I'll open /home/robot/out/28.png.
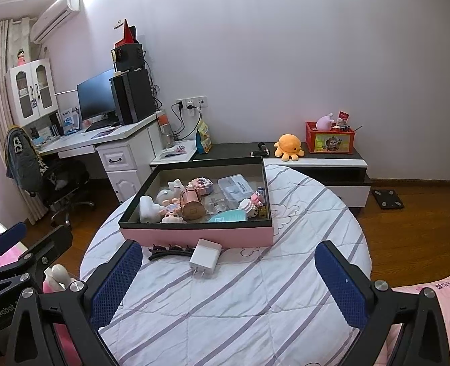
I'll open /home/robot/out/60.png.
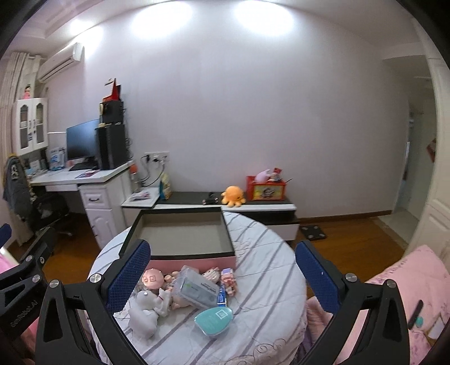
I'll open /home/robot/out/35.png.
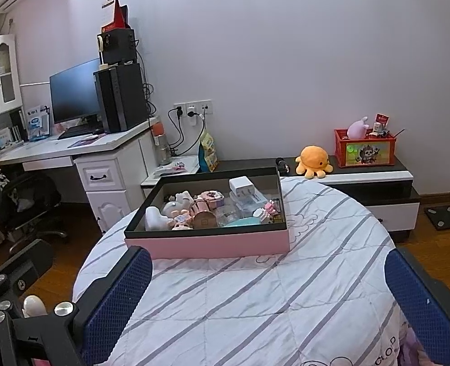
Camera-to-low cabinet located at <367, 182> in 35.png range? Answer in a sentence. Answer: The low cabinet located at <367, 182> in 35.png sits about 1.25 meters away.
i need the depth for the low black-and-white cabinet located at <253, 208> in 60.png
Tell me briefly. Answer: Roughly 1.37 meters from the viewpoint.
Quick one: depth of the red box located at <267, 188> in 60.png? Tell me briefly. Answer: Close to 1.47 meters.
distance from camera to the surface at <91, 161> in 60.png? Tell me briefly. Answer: I'd say 1.39 meters.
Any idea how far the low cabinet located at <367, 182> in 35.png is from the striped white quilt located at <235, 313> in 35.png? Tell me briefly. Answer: The distance is about 1.15 meters.
